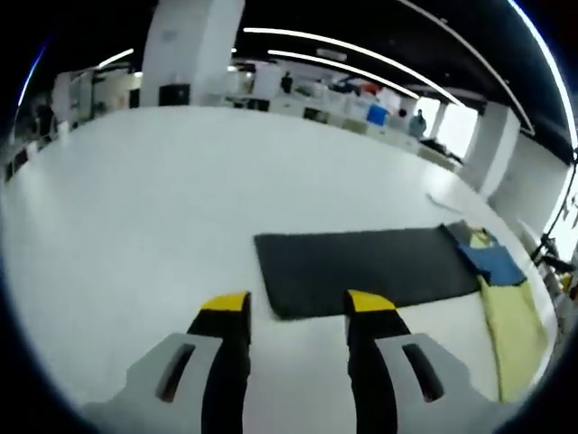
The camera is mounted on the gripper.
Which has more distance from the camera: the template at pixel column 366, row 267 or the surface at column 230, row 339?
Answer:
The template at pixel column 366, row 267.
Guess how far the surface at column 179, row 68 is from the lens.
Answer:
1482mm.
What's the distance to the surface at column 331, row 361 from the camera position?
Answer:
100mm.
